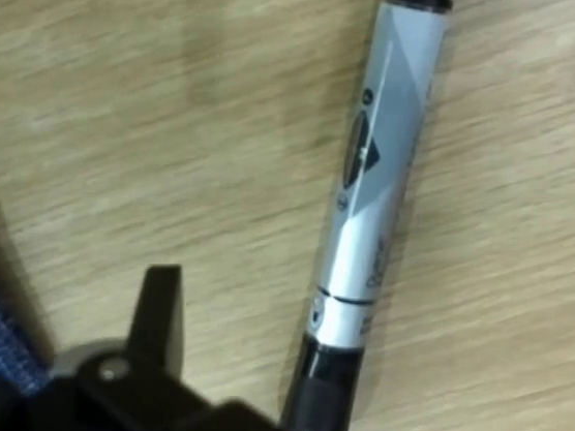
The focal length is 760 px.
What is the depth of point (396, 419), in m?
0.22
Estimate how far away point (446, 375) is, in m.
0.21
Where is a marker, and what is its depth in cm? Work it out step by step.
Location: (407, 26)
Endpoints: (336, 189), (399, 204)
Span in pixels = sqrt((399 - 336)**2 + (204 - 189)**2) = 65 px
Physical span ~ 1.5 cm
Depth = focal length * physical span / span in pixels = 760 * 1.5 / 65 = 17.5 cm
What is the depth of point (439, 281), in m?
0.20
